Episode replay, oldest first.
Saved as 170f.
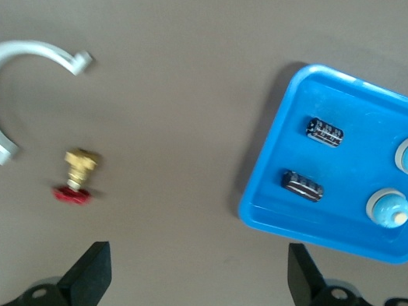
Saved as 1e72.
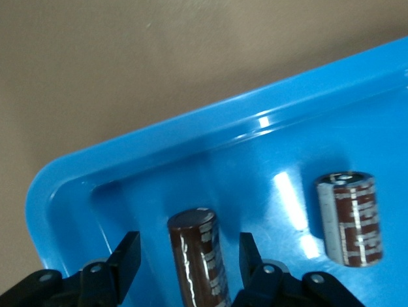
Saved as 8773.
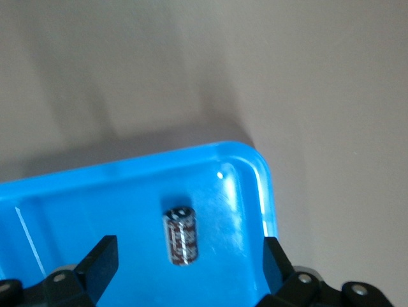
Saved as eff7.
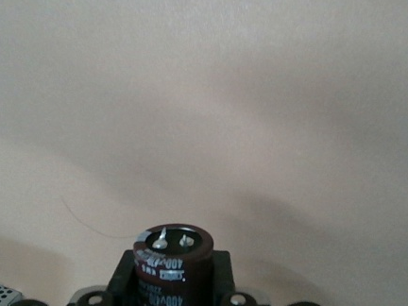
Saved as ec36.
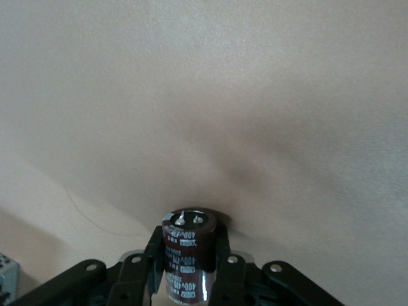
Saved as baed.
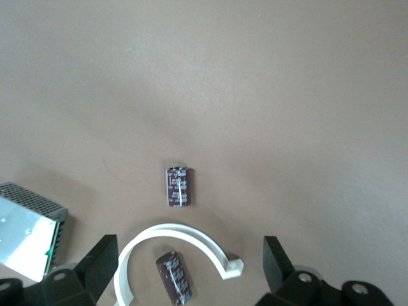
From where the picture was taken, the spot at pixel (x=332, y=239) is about 30.0 centimetres away.
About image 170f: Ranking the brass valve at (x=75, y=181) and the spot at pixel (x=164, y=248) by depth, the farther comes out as the spot at pixel (x=164, y=248).
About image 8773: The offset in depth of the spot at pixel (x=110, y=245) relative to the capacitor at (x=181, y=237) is -7.8 centimetres.
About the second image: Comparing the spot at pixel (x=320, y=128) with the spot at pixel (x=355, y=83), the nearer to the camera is the spot at pixel (x=355, y=83).
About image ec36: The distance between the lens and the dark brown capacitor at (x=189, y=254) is 12.6 centimetres.
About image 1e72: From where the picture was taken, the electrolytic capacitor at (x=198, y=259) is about 13.8 centimetres away.
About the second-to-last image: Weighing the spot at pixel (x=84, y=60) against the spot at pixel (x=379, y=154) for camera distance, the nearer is the spot at pixel (x=379, y=154).
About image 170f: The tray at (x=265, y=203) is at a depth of 48.9 centimetres.
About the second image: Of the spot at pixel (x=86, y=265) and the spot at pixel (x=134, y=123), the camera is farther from the spot at pixel (x=134, y=123).
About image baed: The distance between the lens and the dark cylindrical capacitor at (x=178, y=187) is 29.8 centimetres.
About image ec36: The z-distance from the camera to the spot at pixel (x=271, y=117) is 13.0 centimetres.
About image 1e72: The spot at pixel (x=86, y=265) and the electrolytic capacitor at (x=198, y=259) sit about 5.6 centimetres from each other.
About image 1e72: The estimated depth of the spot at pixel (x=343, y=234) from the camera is 13.3 centimetres.
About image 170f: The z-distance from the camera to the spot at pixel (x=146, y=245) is 51.3 centimetres.
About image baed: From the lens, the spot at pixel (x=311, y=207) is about 30.1 centimetres away.
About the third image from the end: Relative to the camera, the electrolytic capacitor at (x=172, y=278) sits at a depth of 12.5 centimetres.
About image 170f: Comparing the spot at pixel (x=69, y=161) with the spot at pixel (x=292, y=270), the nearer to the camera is the spot at pixel (x=292, y=270).
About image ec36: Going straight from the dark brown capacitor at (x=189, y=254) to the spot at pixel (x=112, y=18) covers 13.5 centimetres.
